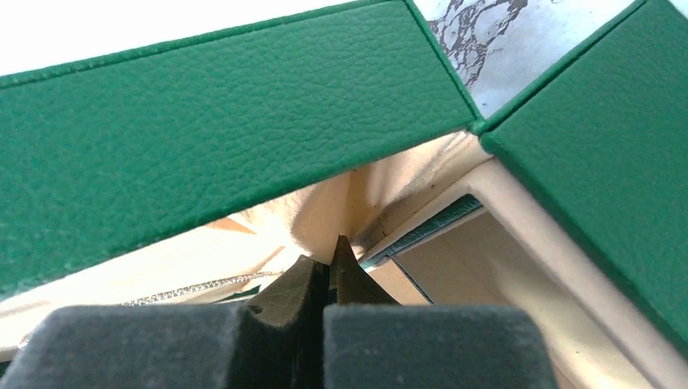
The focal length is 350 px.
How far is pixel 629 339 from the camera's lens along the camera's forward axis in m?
0.061

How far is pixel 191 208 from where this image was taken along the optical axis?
6.3cm

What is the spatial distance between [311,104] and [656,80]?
0.236 feet

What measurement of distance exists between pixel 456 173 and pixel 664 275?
40 mm

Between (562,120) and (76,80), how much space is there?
9.3 cm

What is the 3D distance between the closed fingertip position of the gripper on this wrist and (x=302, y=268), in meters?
0.047

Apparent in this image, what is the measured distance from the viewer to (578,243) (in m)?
0.064

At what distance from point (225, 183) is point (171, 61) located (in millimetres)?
27

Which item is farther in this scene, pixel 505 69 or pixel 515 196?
pixel 505 69

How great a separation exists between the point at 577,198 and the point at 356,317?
0.052 meters

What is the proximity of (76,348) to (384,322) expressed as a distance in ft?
0.091

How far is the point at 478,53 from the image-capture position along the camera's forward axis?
0.116 metres

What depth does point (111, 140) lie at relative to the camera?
0.064m

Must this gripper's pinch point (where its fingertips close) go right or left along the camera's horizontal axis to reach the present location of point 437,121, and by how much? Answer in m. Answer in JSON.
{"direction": "right", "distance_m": 0.023}

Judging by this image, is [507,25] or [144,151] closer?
[144,151]

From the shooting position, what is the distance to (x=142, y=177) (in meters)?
0.063

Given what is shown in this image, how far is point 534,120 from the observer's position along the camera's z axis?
0.066 meters

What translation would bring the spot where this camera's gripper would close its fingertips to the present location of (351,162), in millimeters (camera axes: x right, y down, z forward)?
(6, -25, -83)

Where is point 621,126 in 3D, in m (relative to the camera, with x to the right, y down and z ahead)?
(0.055, -0.014, 0.069)

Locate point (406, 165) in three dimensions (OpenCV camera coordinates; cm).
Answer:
(1.4, -0.7, 8.4)

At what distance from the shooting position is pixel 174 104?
2.60 inches

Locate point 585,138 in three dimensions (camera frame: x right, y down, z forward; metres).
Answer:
(0.046, -0.011, 0.067)

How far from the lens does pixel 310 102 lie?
2.70 inches
